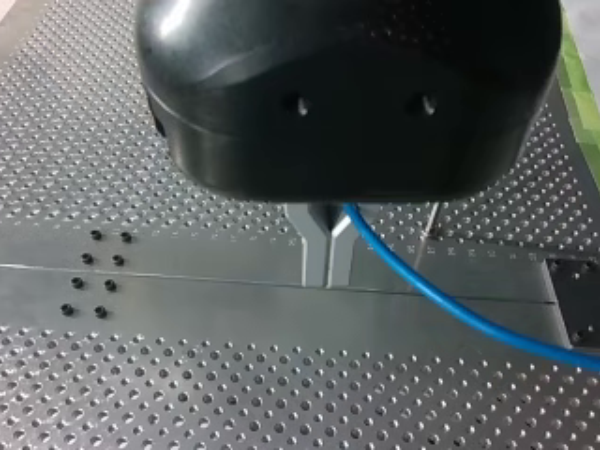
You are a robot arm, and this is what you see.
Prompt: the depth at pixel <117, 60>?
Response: about 30.9 in

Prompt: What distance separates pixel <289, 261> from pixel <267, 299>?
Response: about 2.0 in

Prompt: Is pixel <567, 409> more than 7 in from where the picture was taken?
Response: yes

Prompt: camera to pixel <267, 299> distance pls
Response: about 20.7 in

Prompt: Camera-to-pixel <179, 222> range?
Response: about 23.1 in

